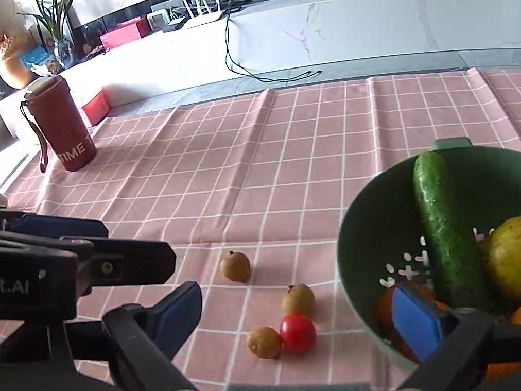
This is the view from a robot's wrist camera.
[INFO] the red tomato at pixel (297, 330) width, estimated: 2.6 centimetres
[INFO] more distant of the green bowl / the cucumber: The green bowl
